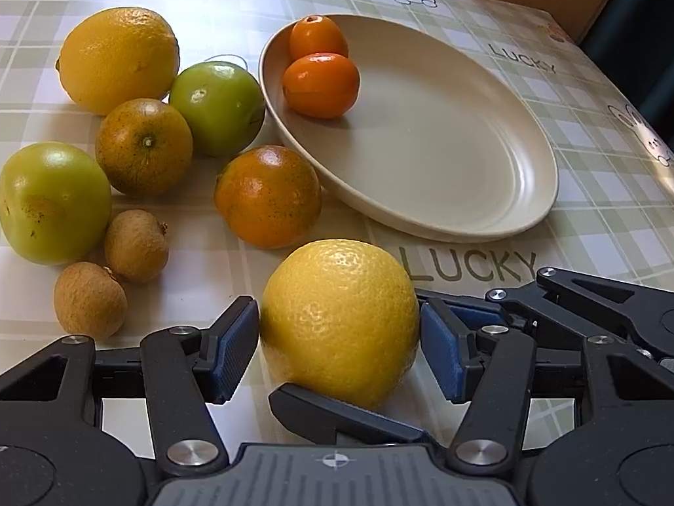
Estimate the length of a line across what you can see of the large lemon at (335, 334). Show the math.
True span ≈ 4.7 cm
Edges: (319, 392), (362, 242)
Apparent span = √((362 − 319)² + (392 − 242)²) = 156 px
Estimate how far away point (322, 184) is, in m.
0.222
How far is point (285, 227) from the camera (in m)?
0.190
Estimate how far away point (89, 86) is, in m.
0.197
